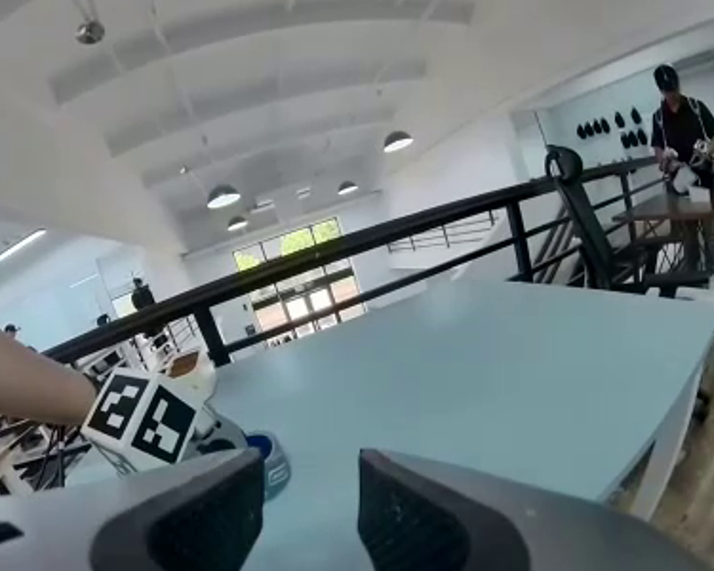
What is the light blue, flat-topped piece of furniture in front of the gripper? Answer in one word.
Table
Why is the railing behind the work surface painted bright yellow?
It isn't yellow; the railing is black.
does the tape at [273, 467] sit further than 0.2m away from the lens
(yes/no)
Yes
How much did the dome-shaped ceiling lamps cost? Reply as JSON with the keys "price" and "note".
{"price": null, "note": "The photo can't show what the lamps cost."}
